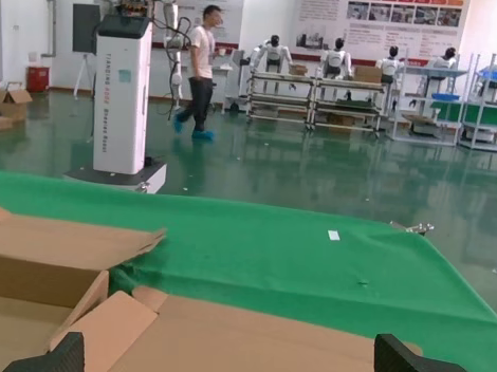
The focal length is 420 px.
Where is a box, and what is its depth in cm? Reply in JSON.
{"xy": [366, 74], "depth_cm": 608.7}
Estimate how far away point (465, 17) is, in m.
6.11
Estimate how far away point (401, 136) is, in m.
5.77
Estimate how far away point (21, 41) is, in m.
6.42
